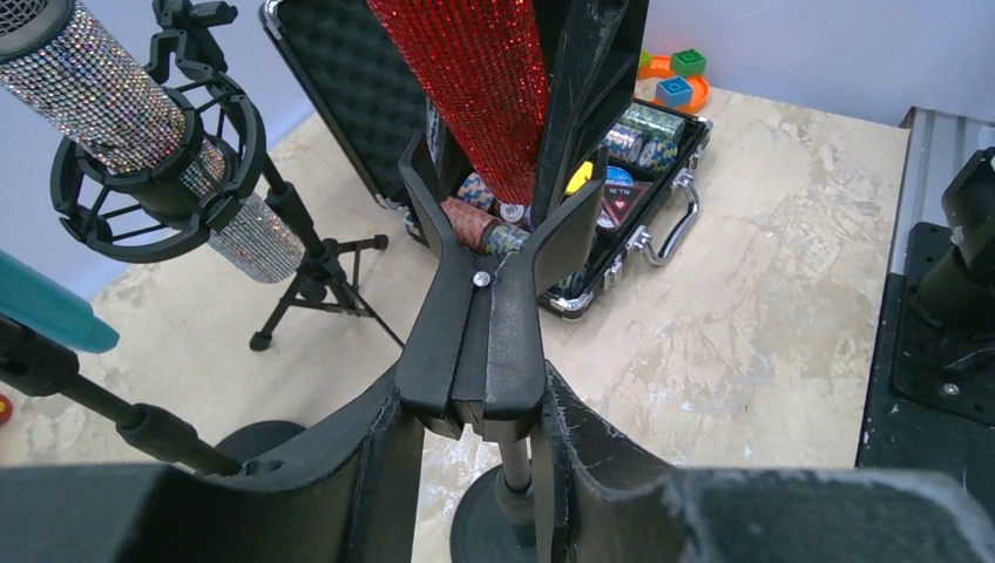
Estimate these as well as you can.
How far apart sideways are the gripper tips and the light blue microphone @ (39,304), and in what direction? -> 22.2 cm left.
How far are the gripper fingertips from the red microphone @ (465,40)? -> About 8.9 cm.
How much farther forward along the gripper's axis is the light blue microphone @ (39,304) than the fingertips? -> About 7.7 cm.
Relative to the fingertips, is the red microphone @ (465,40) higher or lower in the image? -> Higher.
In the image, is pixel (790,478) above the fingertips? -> No.
